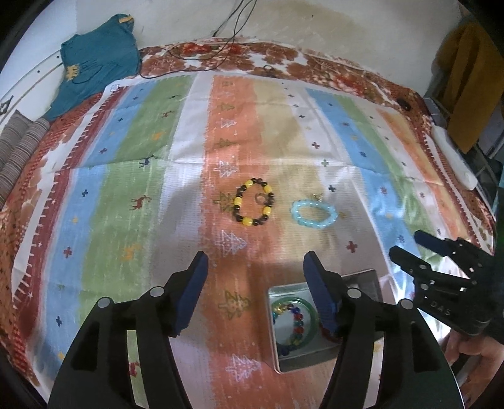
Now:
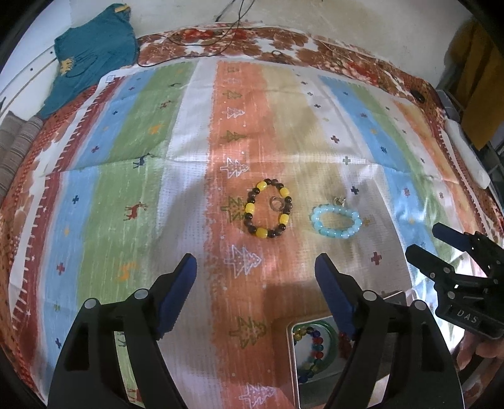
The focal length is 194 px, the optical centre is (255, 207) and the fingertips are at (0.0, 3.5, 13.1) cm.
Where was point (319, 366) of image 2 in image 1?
[300, 340]
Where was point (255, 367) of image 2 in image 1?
[241, 339]
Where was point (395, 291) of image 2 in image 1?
[363, 270]
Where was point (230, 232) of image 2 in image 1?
[220, 220]
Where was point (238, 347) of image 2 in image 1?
[226, 319]
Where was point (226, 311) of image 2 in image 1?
[215, 285]
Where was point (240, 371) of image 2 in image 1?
[227, 342]
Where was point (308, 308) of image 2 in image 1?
[288, 286]
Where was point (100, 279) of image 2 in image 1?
[105, 259]
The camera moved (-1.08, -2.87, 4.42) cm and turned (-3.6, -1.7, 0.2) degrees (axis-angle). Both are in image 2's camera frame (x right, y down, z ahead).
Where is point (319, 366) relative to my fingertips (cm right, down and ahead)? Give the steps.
Same point in image 1: (300, 340)
Lens distortion: too large to triangulate
Depth: about 16.1 cm
Right of the camera: about 7.6 cm
Down from the camera: about 18.6 cm
From the fingertips = (right, down, depth) - fingertips = (7.6, 18.6, 16.1) - (0.0, 3.5, 13.1) = (7.6, 15.1, 3.0) cm
Between the fingers? no
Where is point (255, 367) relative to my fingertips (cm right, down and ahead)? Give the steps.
Same point in image 1: (241, 339)
Lens distortion: too large to triangulate
Depth: about 15.6 cm
Right of the camera: about 0.0 cm
Down from the camera: about 17.2 cm
From the fingertips = (right, down, depth) - fingertips = (0.0, 17.2, 15.6) - (0.0, 3.5, 13.1) = (0.0, 13.7, 2.5) cm
Between the fingers? no
